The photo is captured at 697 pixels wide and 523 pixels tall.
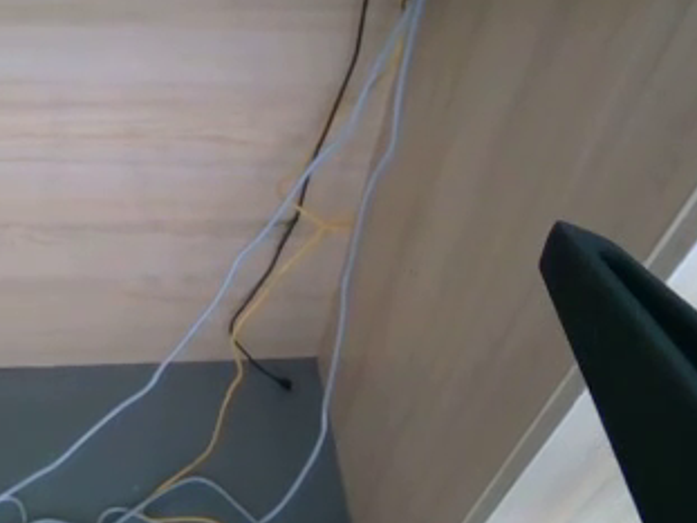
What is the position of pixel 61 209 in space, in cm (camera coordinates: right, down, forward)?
(-37.1, -6.6, 92.5)

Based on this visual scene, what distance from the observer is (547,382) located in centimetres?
61.5

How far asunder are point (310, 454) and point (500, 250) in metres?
0.573

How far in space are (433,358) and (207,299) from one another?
0.418 m

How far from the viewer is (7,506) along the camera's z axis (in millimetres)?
979

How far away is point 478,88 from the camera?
0.705 metres

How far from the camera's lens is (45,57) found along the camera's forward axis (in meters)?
0.774

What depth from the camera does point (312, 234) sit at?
3.417 feet

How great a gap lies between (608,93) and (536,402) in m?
0.242

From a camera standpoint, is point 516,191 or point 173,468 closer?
point 516,191

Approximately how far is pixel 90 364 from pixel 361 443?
17.61 inches

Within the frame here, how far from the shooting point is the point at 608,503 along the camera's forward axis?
71.6 cm

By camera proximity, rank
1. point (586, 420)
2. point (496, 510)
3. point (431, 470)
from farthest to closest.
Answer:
point (431, 470)
point (496, 510)
point (586, 420)

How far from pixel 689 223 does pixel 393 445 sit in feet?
1.744

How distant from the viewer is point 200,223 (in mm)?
992

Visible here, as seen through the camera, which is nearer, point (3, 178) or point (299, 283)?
point (3, 178)

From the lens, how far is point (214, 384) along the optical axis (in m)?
1.169

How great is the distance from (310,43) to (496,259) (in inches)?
12.97

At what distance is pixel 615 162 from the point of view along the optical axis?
53.5 cm

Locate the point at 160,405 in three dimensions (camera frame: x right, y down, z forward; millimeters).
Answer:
(-292, 223, 1126)

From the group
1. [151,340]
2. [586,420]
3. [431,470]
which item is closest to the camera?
[586,420]

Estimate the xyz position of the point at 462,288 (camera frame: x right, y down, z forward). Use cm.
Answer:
(10.3, 2.7, 74.2)

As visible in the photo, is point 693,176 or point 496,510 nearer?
point 693,176
